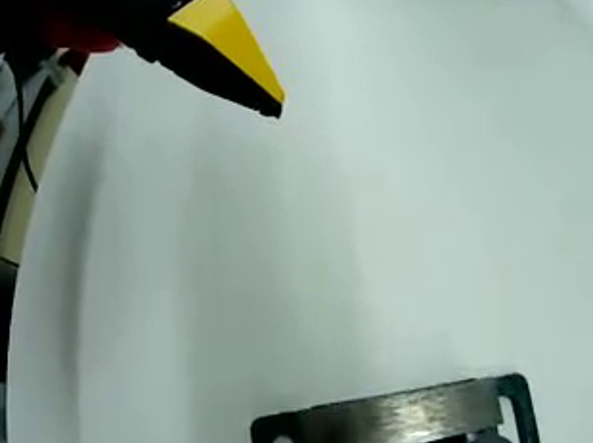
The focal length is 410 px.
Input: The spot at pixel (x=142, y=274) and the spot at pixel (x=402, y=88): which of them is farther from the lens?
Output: The spot at pixel (x=402, y=88)
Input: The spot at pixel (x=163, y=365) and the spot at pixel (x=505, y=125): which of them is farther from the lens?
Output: The spot at pixel (x=505, y=125)
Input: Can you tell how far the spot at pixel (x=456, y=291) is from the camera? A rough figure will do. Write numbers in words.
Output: Twenty centimetres
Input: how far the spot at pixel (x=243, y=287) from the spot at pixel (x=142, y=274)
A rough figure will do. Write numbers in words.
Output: Seven centimetres
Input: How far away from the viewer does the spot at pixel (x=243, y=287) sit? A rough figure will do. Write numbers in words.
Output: Twenty-two centimetres
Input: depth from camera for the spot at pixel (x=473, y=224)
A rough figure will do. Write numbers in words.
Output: Twenty-two centimetres
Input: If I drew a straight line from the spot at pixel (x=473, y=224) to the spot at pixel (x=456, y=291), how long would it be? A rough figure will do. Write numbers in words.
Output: Four centimetres
